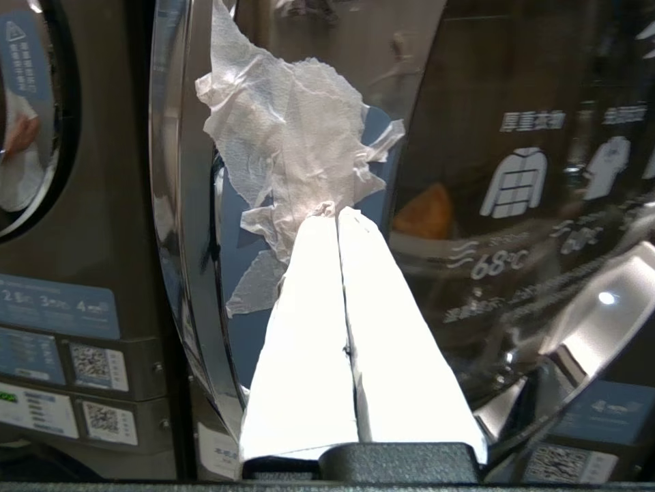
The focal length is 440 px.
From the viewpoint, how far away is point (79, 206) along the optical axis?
0.593 meters

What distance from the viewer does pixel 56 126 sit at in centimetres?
54.5

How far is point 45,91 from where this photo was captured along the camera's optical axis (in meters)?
0.529

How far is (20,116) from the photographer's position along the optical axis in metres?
0.549

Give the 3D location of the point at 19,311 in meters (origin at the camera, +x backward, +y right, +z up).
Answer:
(-0.686, -0.497, -0.106)

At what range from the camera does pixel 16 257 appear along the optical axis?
0.641m

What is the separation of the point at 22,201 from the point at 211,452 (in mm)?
502

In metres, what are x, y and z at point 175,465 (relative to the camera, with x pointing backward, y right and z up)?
(-0.839, -0.294, -0.423)

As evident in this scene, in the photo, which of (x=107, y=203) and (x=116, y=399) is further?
(x=116, y=399)

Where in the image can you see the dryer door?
(179,204)

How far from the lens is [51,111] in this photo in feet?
1.767

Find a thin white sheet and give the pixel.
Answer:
[295,149]

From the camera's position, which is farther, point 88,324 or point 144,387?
point 144,387

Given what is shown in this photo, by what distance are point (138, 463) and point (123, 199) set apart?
53.9 cm

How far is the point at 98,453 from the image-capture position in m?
0.823

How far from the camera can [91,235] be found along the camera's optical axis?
0.611 meters

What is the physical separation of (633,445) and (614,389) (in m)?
0.101

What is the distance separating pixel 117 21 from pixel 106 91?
81mm

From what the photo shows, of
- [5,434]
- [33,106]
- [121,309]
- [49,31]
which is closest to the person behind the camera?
[49,31]
